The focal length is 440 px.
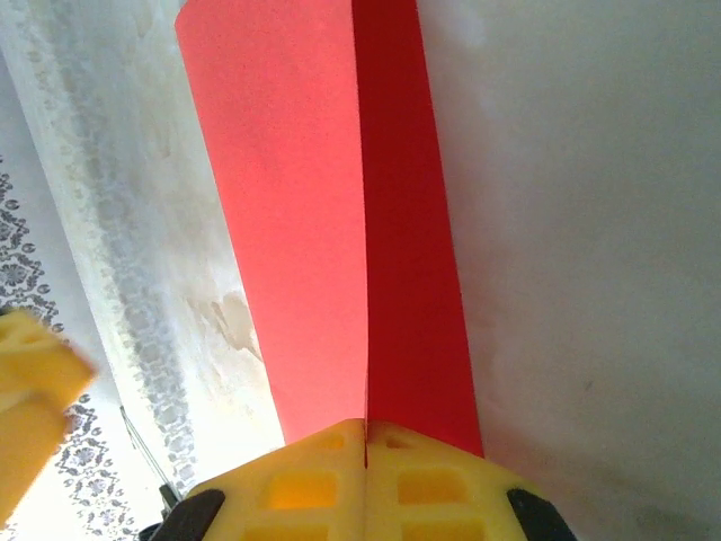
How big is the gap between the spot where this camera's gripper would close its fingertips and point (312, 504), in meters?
0.023

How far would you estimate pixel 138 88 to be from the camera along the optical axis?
0.618ft

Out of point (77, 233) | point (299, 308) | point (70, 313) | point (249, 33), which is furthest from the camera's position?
point (70, 313)

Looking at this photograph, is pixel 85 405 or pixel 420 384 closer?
pixel 420 384

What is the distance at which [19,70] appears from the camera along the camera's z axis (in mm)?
443

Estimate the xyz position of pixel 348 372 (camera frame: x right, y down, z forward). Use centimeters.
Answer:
(-0.3, 2.6, 11.8)

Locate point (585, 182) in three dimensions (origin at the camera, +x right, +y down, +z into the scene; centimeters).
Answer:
(3.1, -1.3, 6.0)

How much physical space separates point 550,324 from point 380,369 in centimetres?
3.3

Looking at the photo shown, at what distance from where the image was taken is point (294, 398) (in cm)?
15.3

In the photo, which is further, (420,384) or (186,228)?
(186,228)

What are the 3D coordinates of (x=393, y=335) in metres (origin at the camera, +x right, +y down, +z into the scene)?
(0.006, 0.012, 0.086)

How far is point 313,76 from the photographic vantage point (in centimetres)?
9.3

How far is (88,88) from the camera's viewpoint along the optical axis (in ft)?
0.836

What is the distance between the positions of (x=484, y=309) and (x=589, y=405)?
0.074 ft

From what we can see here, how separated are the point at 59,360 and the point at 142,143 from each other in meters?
0.115

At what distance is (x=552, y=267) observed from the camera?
0.068 meters

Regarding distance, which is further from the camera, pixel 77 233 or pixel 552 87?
pixel 77 233

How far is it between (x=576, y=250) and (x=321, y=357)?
0.082 metres

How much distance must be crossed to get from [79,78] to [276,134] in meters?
0.229

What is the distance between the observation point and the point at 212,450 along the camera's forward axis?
28.8cm

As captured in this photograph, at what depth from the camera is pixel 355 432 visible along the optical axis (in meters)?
0.083

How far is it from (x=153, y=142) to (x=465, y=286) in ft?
0.553

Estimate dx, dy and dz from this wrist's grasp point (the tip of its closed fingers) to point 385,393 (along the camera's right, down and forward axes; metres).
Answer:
(0.004, -0.012, -0.006)

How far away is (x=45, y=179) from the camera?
23.37 inches

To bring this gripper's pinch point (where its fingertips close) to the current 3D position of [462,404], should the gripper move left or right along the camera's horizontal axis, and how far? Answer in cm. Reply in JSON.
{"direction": "right", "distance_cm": 2.0}

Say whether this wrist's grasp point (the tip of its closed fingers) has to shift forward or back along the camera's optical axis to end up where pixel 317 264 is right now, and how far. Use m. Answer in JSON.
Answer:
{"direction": "forward", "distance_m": 0.021}

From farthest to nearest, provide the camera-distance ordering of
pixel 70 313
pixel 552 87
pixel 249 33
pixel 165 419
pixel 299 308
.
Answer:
pixel 70 313 → pixel 165 419 → pixel 299 308 → pixel 249 33 → pixel 552 87
